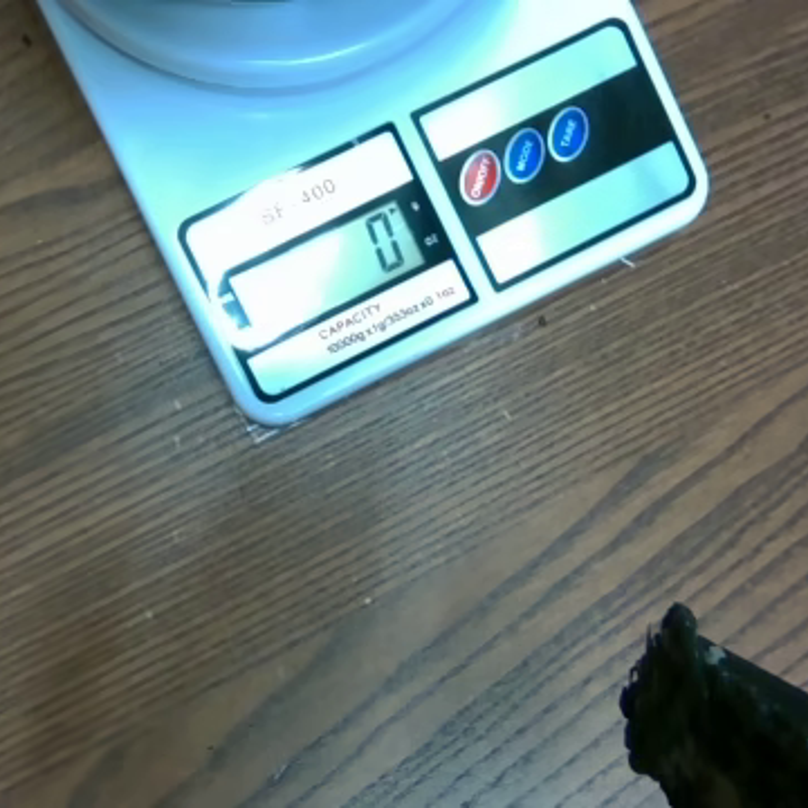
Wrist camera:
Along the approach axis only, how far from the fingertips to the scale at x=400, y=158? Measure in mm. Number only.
143
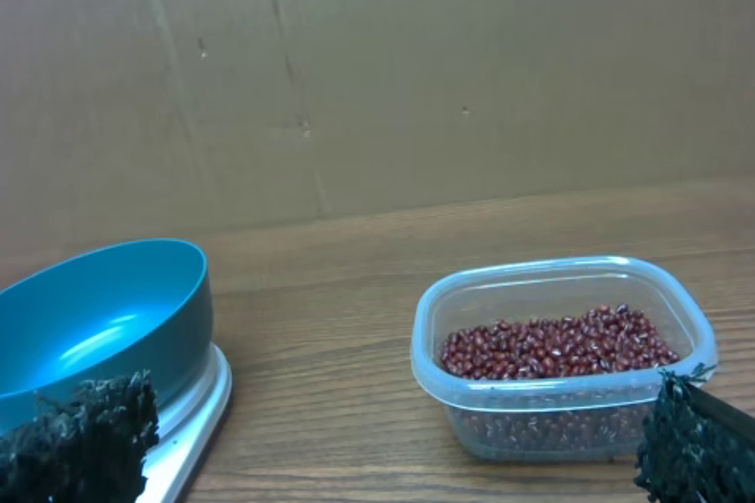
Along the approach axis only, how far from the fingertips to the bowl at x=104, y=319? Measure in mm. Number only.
257
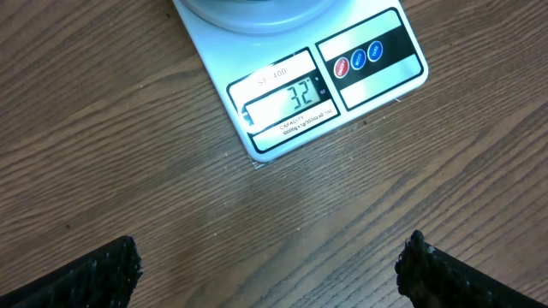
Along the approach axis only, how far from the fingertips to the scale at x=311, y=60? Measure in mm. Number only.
143
